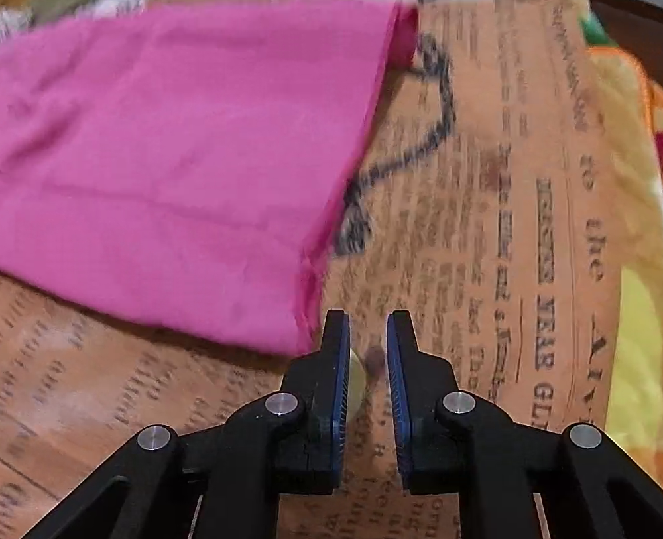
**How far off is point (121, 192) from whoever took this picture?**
0.174 meters

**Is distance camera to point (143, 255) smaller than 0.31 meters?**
yes

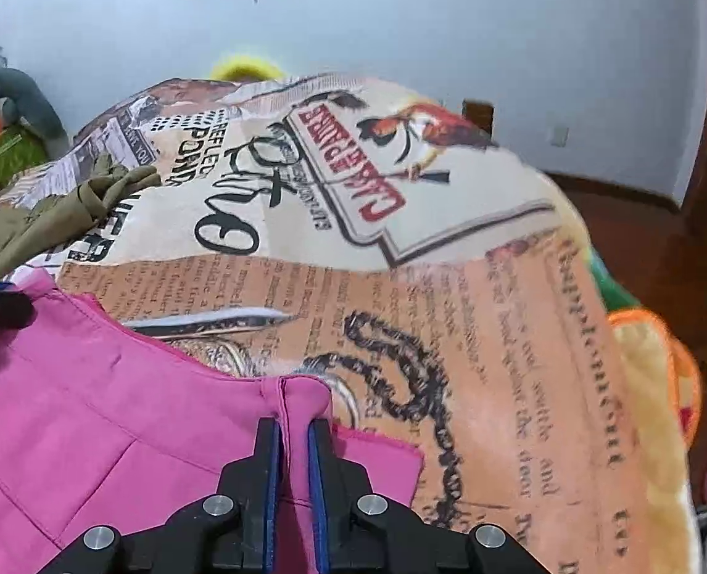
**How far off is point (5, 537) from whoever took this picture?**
0.074 meters

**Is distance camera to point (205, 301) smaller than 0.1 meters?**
no

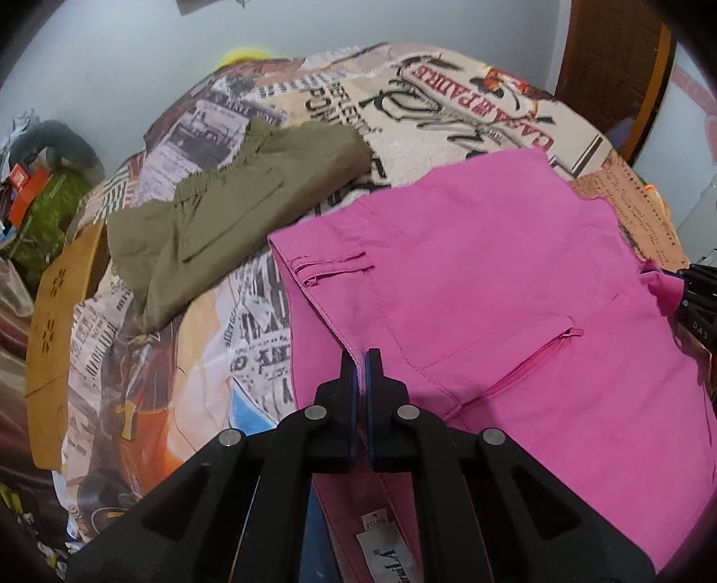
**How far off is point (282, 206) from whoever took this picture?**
0.200 meters

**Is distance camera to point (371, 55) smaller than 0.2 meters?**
no

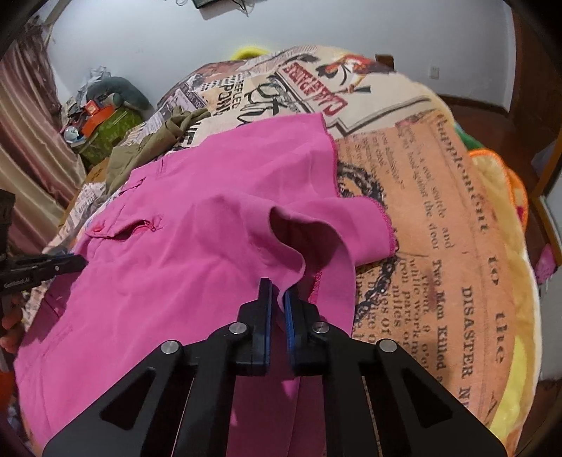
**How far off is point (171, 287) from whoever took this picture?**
0.137 meters

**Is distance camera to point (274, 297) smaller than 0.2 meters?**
yes

